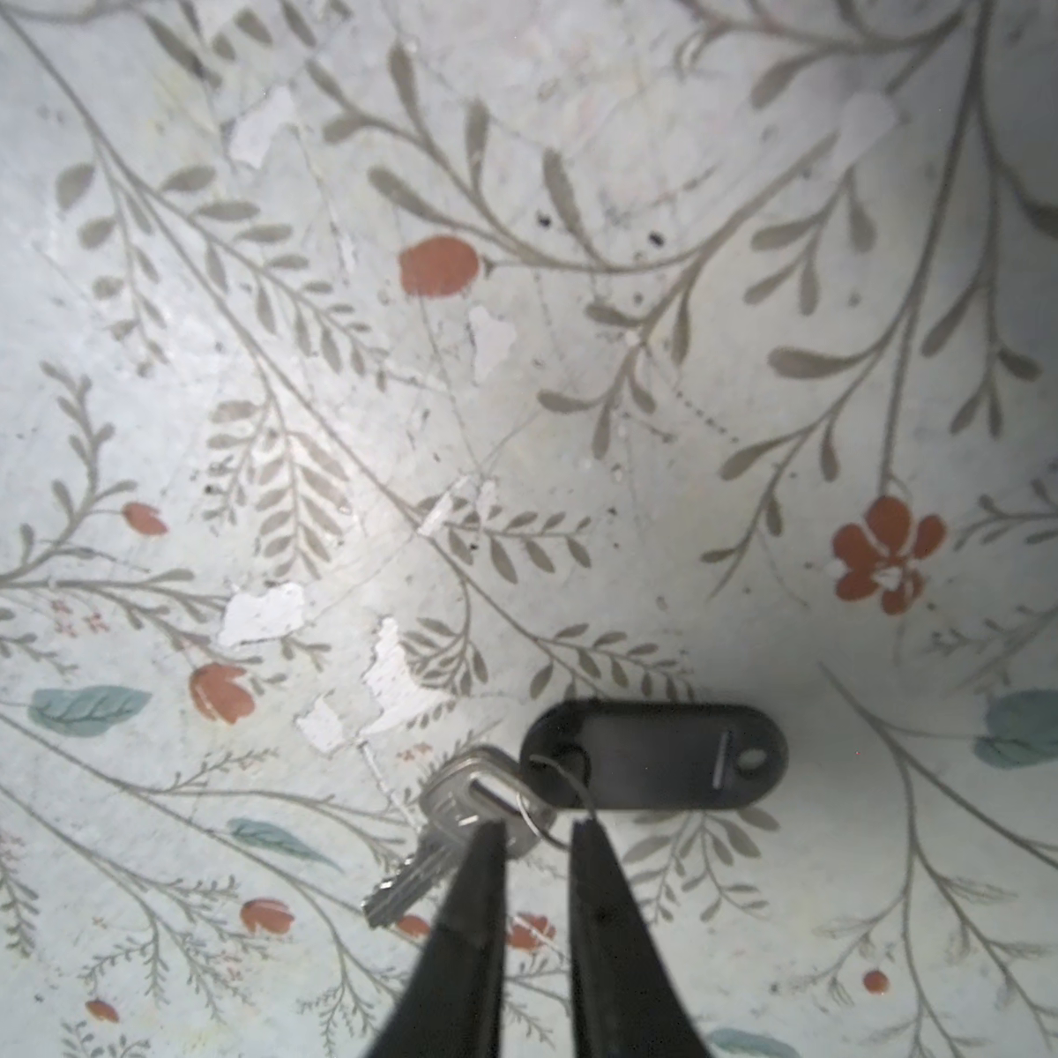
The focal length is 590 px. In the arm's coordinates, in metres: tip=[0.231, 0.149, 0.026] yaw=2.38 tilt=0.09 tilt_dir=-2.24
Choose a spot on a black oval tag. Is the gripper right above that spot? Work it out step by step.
Black oval tag: at (649, 756)
Going straight down, the gripper lands at: (534, 770)
Gap right in the image ≈ 0.021 m
Gap up in the image ≈ 0.003 m
Image right, in the arm's axes = (cos(yaw), sin(yaw)) = (cos(2.38), sin(2.38)) = (-0.724, 0.690)
Image up, in the arm's axes = (-sin(yaw), cos(yaw)) = (-0.690, -0.724)
Move = gap right × image right + gap up × image up = 0.021 × (-0.724, 0.690) + 0.003 × (-0.690, -0.724) = (-0.017, 0.012) m
New position = tip + move = (0.231, 0.149) + (-0.017, 0.012) = (0.214, 0.161) m
Distance to move = √((-0.017)² + 0.012²) = 0.021 m
Lined up (within 0.02 m)? 0.021 ≥ 0.02, so no
